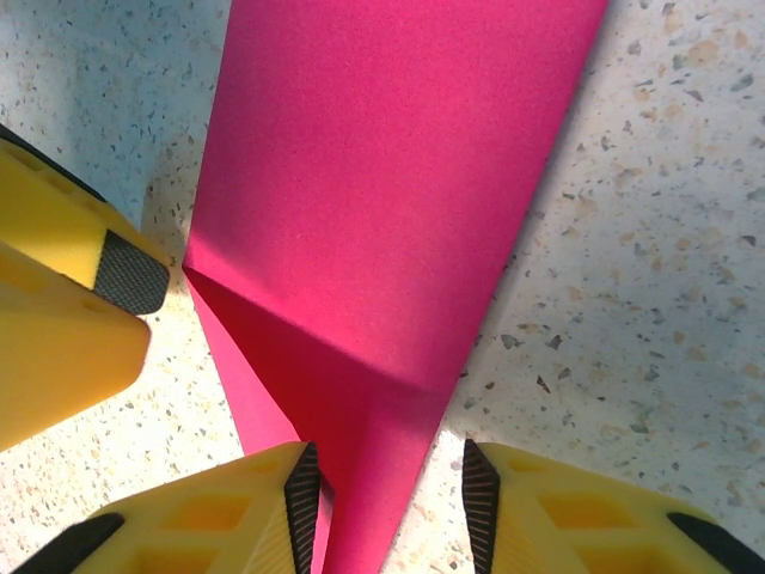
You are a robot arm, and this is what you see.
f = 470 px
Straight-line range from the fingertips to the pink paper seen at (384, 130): 7.7 cm.
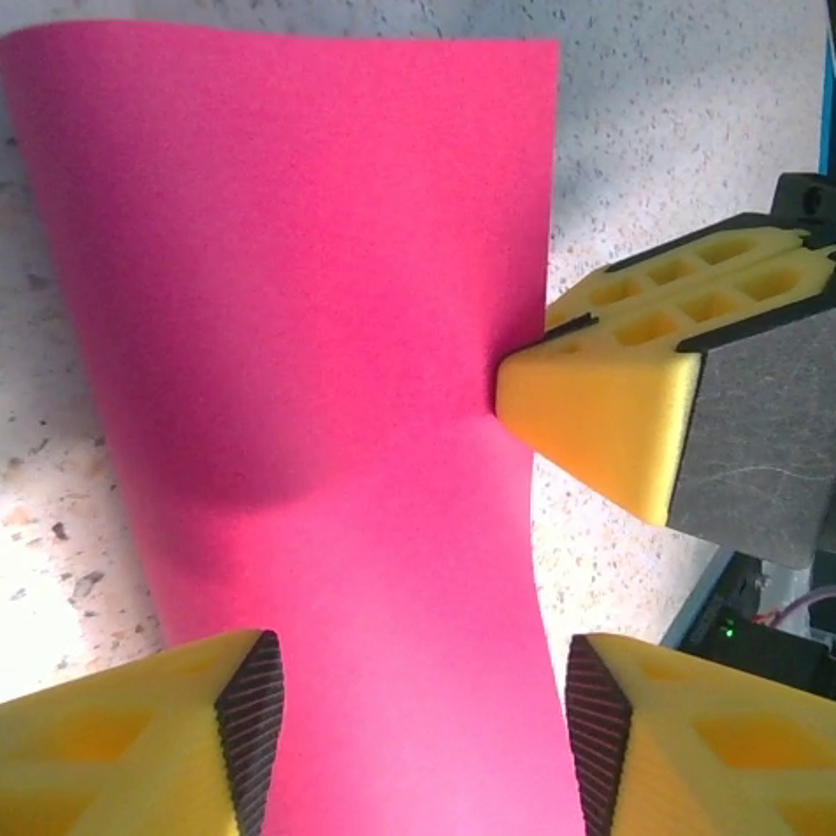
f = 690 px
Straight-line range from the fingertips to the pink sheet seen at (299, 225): 6.8 cm.
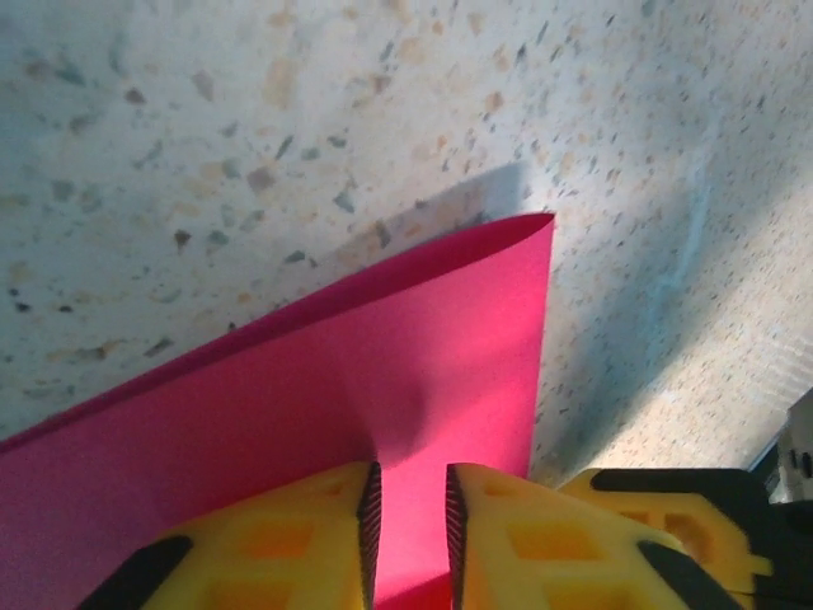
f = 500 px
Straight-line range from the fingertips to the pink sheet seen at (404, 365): 2.5 cm.
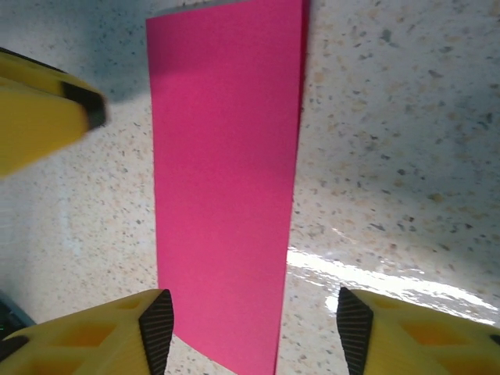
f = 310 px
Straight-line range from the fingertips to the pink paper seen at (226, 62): 11.0 cm.
